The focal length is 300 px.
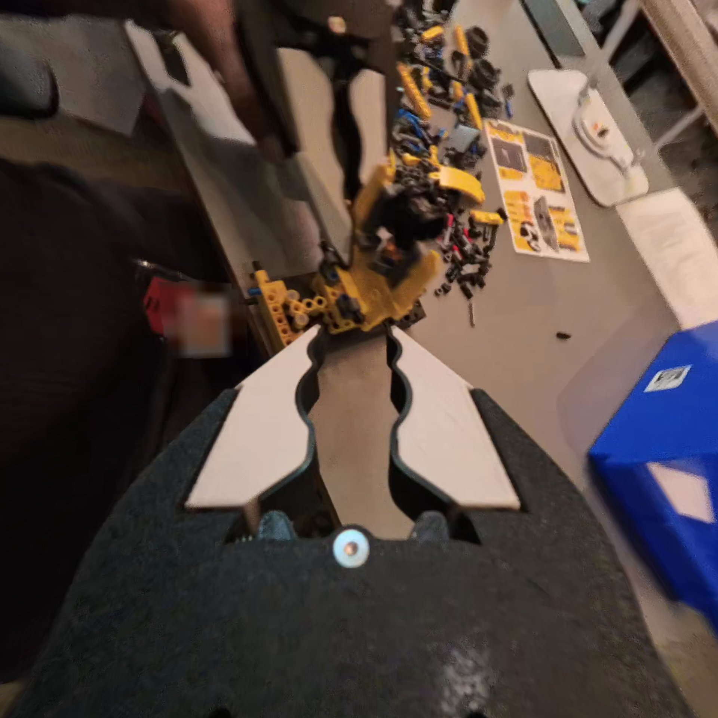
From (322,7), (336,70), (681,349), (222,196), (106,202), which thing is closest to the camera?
(322,7)

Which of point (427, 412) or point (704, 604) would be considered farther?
point (704, 604)

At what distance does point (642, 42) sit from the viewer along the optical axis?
1.768m

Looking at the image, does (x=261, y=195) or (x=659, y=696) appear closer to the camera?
(x=659, y=696)

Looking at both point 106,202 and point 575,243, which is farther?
point 575,243

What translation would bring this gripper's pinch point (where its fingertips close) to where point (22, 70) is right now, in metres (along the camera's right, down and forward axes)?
(-0.313, -0.254, 0.128)

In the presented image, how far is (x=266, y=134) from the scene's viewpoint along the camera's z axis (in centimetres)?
17.7

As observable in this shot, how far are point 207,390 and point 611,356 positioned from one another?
45.2cm

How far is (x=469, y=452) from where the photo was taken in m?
0.074

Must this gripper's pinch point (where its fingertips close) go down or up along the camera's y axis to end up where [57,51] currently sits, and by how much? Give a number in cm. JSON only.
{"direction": "up", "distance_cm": 71.4}

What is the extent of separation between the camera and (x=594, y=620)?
0.047 meters

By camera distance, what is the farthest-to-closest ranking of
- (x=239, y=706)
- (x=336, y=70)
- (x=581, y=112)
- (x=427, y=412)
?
(x=581, y=112) > (x=336, y=70) > (x=427, y=412) > (x=239, y=706)

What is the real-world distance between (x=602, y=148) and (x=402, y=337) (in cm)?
55.3

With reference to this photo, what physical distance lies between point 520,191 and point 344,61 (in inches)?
11.51

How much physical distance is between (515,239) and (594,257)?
0.434 ft

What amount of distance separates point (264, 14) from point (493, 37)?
0.487m

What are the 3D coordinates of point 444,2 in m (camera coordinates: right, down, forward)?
(0.110, -0.456, 0.385)

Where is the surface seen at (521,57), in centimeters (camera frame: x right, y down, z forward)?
(23.9, -44.4, 44.2)

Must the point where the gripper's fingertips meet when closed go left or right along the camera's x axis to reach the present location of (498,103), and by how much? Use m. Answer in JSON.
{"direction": "right", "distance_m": 0.174}

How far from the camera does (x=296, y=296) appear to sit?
19.1 cm

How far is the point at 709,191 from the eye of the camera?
232.9 centimetres

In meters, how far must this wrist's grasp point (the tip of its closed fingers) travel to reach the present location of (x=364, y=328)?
0.042

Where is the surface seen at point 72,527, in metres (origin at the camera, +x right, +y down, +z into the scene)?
(-0.199, 0.117, 0.209)

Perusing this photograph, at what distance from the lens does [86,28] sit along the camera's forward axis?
0.701 m

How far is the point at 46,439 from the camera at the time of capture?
17.6 cm

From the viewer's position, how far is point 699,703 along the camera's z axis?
30.8cm

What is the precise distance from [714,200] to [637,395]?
132.93 inches
